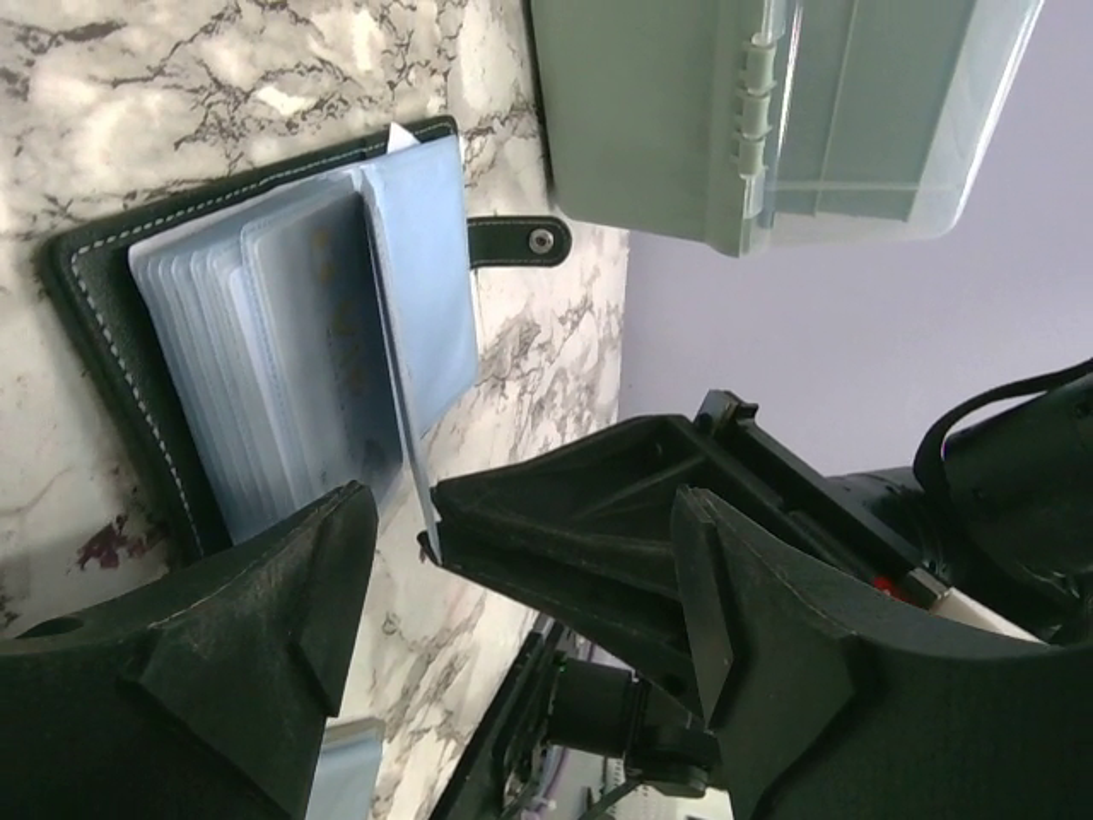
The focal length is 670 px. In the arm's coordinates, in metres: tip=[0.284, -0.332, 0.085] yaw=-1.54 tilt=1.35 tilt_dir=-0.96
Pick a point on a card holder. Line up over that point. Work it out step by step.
Card holder: at (86, 260)
Where the gripper would land: (324, 480)
Error right in the picture ≈ -0.038 m
Error up in the picture ≈ 0.055 m
Picture right, in the arm's axes = (cos(yaw), sin(yaw)) = (cos(-1.54), sin(-1.54)) = (0.031, -1.000)
Picture up, in the arm's axes = (-sin(yaw), cos(yaw)) = (1.000, 0.031)
Move = error right · picture right + error up · picture up = -0.038 · (0.031, -1.000) + 0.055 · (1.000, 0.031) = (0.054, 0.040) m
New position = tip + move = (0.284, -0.332) + (0.054, 0.040) = (0.338, -0.292) m
Distance to move = √(0.054² + 0.040²) = 0.067 m
Lined up already (within 0.02 m)? 0.067 ≥ 0.02, so no
